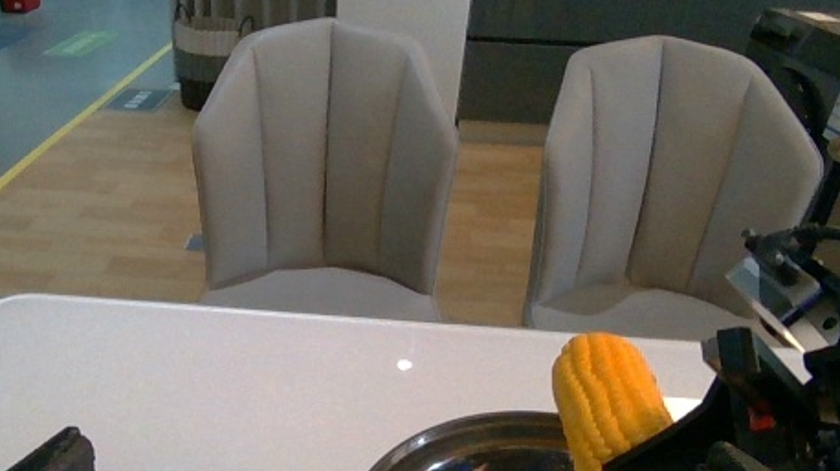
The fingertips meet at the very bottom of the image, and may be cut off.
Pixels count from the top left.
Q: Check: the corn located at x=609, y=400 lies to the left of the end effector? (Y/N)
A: N.
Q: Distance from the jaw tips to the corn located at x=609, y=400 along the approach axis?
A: 7.2 inches.
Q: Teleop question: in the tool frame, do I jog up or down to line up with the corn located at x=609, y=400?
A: Down.
